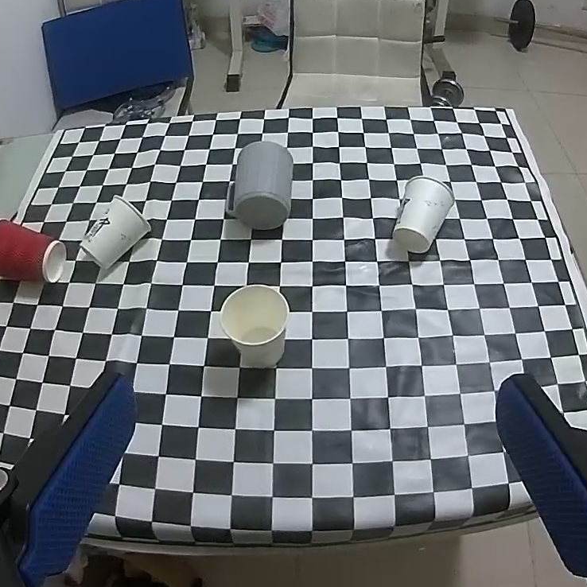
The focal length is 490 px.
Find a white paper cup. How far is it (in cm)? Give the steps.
Pixel: (254, 315)
Edges: (221, 323), (284, 328)
Apparent size = √((284 - 221)² + (328 - 323)²) = 63 px
Actual size ≈ 7.0 cm
Distance = focal length × actual size / apparent size = 490 × 7.0 / 63 = 54.4 cm
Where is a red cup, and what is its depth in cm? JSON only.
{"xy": [20, 254], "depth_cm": 60.3}
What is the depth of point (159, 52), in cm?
138.6
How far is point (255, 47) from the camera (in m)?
2.386
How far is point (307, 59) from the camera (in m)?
1.449
